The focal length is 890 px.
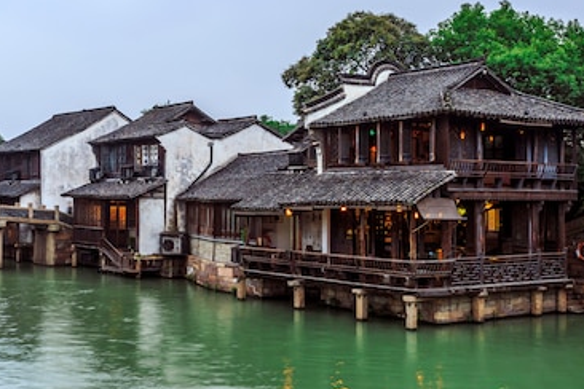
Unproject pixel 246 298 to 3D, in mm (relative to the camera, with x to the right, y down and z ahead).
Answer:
(-2111, 4839, 40964)

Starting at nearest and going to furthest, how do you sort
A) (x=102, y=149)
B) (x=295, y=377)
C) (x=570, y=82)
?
(x=295, y=377) → (x=570, y=82) → (x=102, y=149)

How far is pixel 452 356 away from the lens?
2827cm

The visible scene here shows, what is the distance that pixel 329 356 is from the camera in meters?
28.3

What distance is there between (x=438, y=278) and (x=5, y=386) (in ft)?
51.5

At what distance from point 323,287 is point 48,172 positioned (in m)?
27.4

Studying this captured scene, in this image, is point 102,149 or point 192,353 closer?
point 192,353

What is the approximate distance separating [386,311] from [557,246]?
26.7 feet

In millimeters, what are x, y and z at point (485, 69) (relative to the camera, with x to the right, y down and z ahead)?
(8098, -5238, 37353)

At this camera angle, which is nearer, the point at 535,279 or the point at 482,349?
the point at 482,349

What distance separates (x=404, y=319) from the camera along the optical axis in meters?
34.0

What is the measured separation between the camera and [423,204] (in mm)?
32128

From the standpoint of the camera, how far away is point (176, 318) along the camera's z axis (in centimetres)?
3616

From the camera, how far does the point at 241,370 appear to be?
26411 millimetres

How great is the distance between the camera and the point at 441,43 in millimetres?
51422

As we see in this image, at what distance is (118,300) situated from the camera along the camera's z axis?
41.1m

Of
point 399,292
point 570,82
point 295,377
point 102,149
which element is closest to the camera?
point 295,377

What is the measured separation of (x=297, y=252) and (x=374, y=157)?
5135 mm

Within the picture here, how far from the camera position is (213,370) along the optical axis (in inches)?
1038

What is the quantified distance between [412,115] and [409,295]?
701 centimetres

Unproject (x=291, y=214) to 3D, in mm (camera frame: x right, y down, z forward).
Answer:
(-43, 898, 39920)

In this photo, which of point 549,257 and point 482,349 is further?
point 549,257

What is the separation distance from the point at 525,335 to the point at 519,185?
6403 mm
